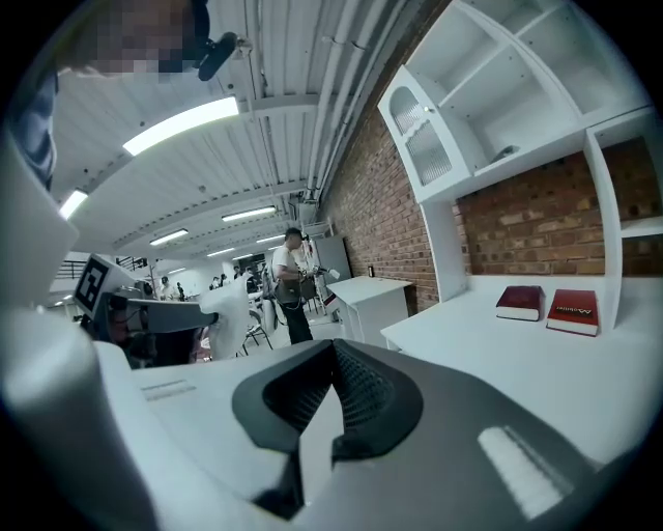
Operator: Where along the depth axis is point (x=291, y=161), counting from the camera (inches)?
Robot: 91.5 in.
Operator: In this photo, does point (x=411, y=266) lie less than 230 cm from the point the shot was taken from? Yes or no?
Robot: Yes.
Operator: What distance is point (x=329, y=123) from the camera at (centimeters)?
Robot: 140.4 cm.
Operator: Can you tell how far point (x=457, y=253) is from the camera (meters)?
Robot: 0.699 m.
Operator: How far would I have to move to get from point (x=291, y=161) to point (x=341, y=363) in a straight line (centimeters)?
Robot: 294.8 cm.
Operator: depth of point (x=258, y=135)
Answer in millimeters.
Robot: 1571 mm.
